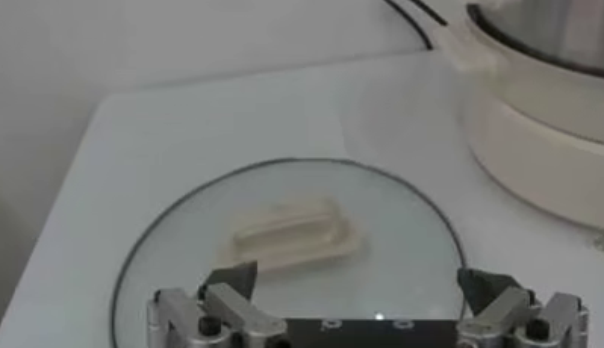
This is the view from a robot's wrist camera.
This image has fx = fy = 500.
<question>Distance of point <245, 186> from the lens? Answer in a sentence.</question>
<answer>From the viewpoint of this photo, point <245, 186> is 49.5 centimetres away.</answer>
<question>Give me the direct distance from point <438, 96> to point <358, 18>. Answer in a sentence.</question>
<answer>Taking depth into account, point <438, 96> and point <358, 18> are 15.5 centimetres apart.</answer>
<question>Tell me the distance between the camera and point <462, 111>. Answer in a sentence.</question>
<answer>Point <462, 111> is at a depth of 56.7 centimetres.</answer>
<question>Is it more than 40 centimetres from the camera to point <114, 153>? Yes or no?</question>
<answer>Yes.</answer>
<question>distance from point <170, 179> to point <114, 153>? Answer in a sentence.</question>
<answer>Point <170, 179> and point <114, 153> sit about 9.4 centimetres from each other.</answer>
<question>between point <509, 241> and point <438, 96> which is further from camera
Answer in a sentence.</question>
<answer>Between point <509, 241> and point <438, 96>, the one lying at greater depth is point <438, 96>.</answer>
